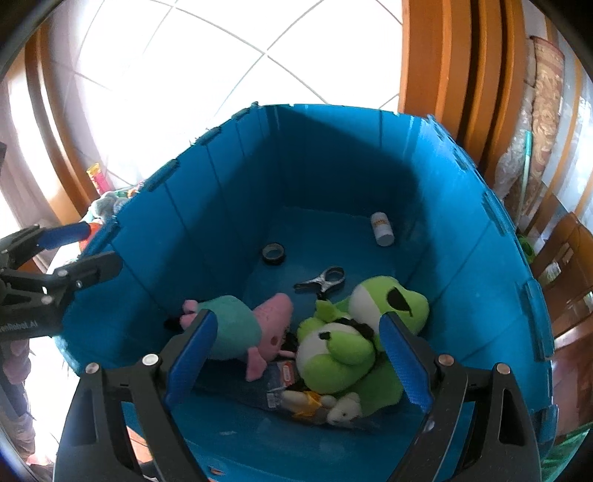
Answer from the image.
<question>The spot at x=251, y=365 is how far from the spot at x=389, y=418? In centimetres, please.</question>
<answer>About 22 centimetres</answer>
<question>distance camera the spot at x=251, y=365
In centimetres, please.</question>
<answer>About 29 centimetres</answer>
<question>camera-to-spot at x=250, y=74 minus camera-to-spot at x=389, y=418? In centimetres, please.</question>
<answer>About 34 centimetres</answer>
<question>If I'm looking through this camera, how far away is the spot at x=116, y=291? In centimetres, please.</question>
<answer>About 18 centimetres</answer>
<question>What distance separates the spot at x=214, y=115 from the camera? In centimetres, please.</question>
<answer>About 70 centimetres</answer>
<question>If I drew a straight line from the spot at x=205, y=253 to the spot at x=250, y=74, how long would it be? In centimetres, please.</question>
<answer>About 65 centimetres</answer>
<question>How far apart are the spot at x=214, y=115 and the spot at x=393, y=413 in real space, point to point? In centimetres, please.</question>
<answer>About 97 centimetres</answer>
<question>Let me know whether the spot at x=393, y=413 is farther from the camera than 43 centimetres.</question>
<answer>No</answer>
